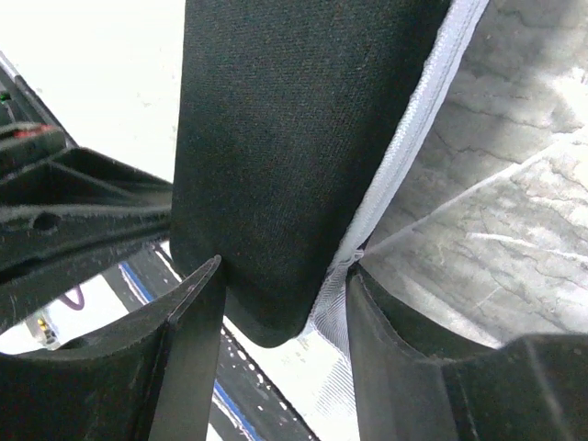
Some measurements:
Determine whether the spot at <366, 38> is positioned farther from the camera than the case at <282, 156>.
no
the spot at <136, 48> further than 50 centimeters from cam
no
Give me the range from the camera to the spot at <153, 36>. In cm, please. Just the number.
22.0
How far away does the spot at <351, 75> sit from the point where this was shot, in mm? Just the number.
92
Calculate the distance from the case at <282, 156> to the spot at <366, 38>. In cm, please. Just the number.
3.9
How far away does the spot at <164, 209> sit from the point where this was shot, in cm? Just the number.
18.1
